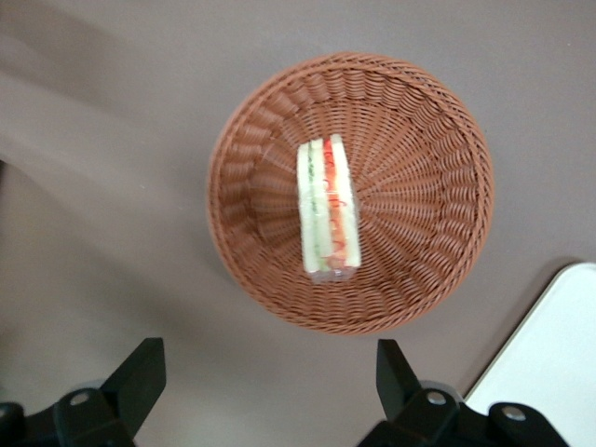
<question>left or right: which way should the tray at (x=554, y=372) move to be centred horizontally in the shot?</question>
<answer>left</answer>
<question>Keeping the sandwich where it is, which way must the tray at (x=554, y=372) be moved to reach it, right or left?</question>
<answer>left</answer>
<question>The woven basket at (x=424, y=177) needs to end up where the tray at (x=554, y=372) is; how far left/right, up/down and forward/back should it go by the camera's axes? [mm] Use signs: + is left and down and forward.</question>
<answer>(-185, 239, 57)</answer>
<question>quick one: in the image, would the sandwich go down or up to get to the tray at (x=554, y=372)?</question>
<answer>down</answer>
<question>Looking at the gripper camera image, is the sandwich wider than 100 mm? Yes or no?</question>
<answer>No</answer>
